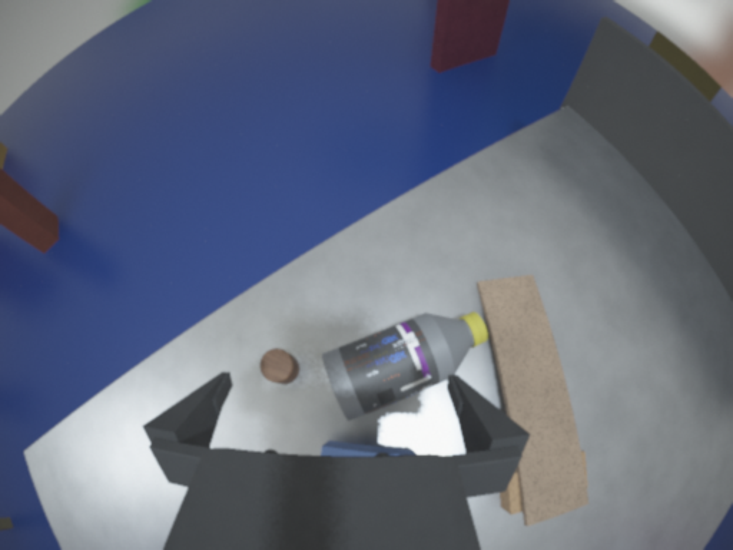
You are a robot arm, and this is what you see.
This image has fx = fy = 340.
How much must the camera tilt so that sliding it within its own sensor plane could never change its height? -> 22 degrees
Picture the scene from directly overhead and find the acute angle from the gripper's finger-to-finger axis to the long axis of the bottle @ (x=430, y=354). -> 21 degrees
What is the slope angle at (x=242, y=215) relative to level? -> 0 degrees
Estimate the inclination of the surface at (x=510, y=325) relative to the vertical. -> 82 degrees
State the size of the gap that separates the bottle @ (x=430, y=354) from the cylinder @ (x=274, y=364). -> 2.9 cm
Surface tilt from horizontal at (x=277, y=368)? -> 0 degrees
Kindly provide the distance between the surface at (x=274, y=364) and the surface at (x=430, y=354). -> 13.6 cm
